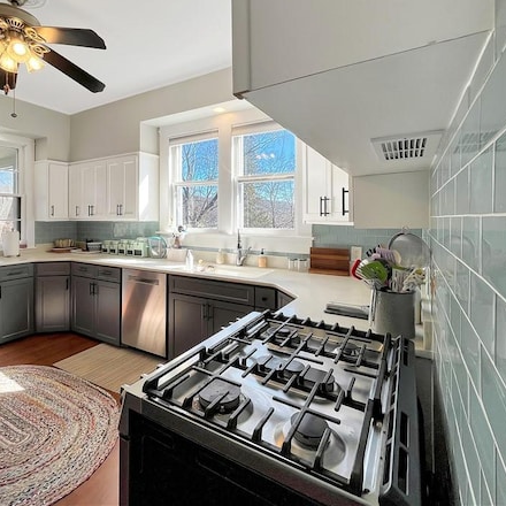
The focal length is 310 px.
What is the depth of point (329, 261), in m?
2.660
